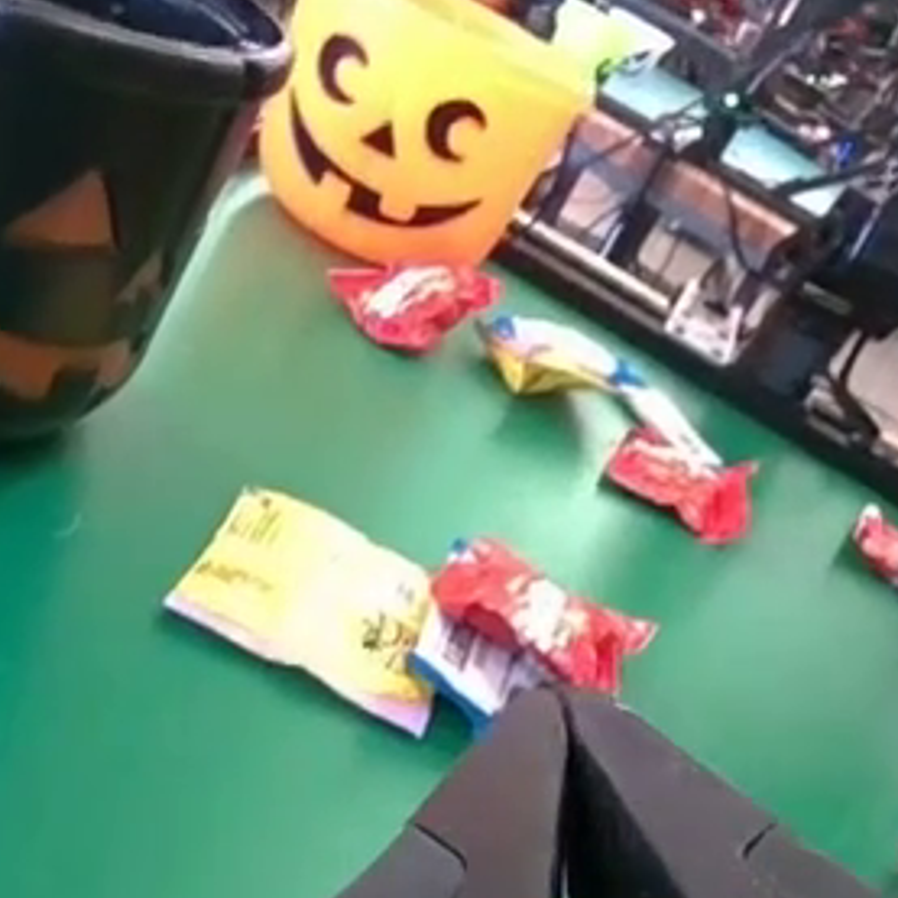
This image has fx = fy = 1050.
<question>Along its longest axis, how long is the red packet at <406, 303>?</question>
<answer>7.1cm.</answer>
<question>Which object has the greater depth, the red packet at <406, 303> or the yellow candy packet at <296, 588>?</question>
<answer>The red packet.</answer>
